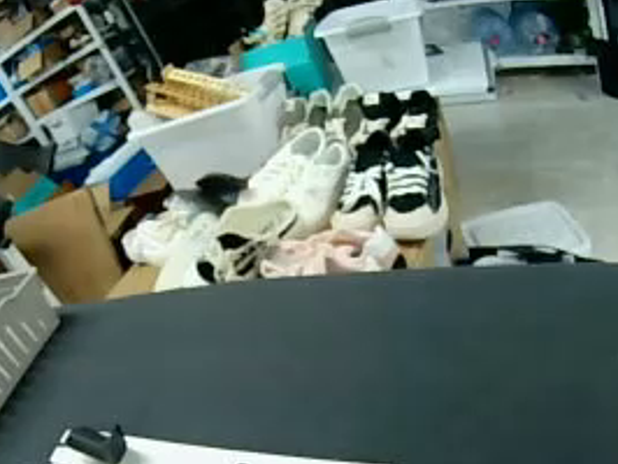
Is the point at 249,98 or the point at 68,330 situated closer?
the point at 68,330

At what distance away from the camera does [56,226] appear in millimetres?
1575

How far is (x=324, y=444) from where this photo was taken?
0.296 m

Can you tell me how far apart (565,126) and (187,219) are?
6.348ft

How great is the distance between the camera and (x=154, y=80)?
137.81 inches

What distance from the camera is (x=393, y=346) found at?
13.71 inches

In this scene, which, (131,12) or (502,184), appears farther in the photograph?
(131,12)

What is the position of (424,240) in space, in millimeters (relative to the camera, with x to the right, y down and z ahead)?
(202, 8, 854)

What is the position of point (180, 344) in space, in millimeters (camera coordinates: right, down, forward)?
(-119, 102, 432)

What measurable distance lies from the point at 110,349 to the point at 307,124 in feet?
3.041

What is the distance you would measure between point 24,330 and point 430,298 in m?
0.452

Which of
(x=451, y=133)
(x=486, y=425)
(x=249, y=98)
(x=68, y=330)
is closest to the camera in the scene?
(x=486, y=425)

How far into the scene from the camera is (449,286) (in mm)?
385

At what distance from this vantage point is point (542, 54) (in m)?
2.583

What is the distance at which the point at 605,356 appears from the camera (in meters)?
0.282

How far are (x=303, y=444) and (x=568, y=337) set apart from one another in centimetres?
20.1

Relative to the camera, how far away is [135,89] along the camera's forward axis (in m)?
3.428

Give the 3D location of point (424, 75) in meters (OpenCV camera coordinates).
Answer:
(0.330, -0.463, 1.342)

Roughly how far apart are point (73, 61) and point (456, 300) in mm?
3880

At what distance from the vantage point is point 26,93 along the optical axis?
11.808 feet

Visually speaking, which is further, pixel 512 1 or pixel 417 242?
pixel 512 1

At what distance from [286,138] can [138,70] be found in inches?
103.44

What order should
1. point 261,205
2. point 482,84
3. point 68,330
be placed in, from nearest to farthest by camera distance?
point 68,330
point 261,205
point 482,84
